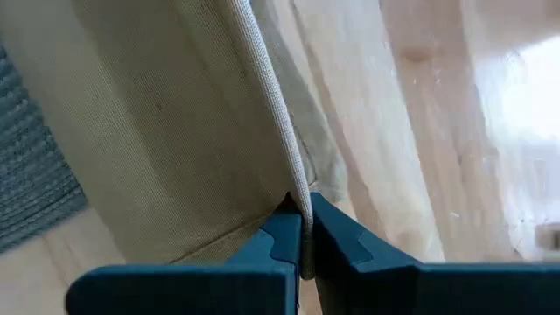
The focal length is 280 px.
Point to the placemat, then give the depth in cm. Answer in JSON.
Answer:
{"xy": [35, 184], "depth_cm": 12.0}

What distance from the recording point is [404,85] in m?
0.15

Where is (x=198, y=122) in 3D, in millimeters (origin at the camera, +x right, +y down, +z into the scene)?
(-35, -15, 123)

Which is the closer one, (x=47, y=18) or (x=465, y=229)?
(x=47, y=18)

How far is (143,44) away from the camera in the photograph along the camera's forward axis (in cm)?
11.7

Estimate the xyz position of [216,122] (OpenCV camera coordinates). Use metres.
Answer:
(-0.027, -0.015, 0.122)

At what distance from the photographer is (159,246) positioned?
0.13m

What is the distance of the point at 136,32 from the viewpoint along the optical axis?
11.6cm

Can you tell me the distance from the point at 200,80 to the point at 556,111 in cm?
20.8

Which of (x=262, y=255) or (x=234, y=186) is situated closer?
(x=262, y=255)

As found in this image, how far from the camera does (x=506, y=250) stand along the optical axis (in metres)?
0.18

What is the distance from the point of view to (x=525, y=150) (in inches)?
6.71

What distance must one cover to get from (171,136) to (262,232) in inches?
2.84

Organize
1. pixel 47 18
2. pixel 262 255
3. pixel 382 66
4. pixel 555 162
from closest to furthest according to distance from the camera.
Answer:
pixel 262 255, pixel 47 18, pixel 382 66, pixel 555 162

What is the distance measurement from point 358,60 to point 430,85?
0.04m

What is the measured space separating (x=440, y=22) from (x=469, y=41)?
2.1cm

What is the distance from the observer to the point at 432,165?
0.522 feet

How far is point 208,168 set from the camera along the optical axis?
126mm
